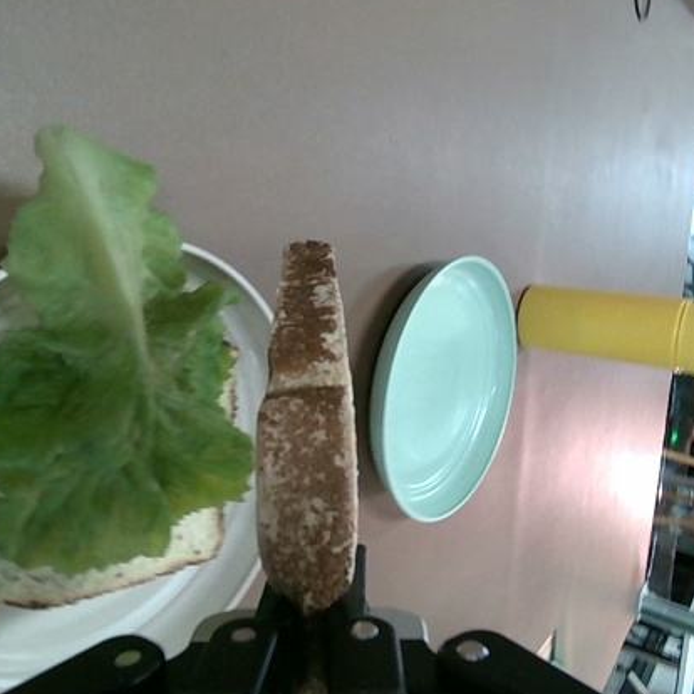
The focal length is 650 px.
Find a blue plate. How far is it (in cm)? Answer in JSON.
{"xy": [448, 356], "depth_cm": 52.4}
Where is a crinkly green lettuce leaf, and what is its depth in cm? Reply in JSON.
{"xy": [106, 438], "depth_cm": 19.1}
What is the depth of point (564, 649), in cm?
94.7
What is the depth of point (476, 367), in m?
0.558
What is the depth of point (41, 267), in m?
0.191
